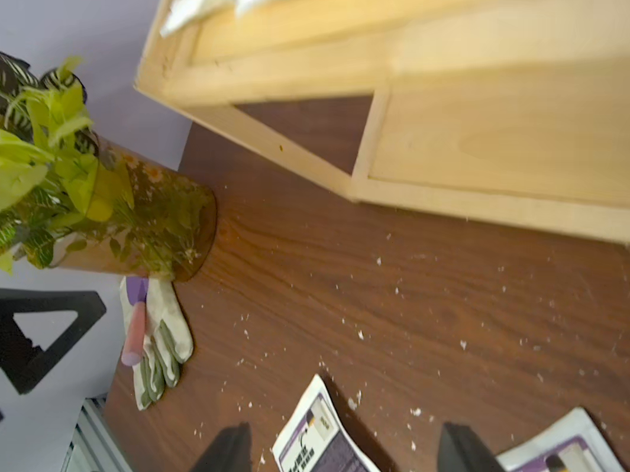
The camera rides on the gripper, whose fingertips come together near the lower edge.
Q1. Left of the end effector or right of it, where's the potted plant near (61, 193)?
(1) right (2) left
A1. 2

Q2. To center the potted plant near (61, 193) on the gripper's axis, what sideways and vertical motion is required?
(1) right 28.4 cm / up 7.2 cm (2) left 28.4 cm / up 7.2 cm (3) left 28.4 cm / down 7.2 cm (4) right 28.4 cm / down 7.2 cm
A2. 3

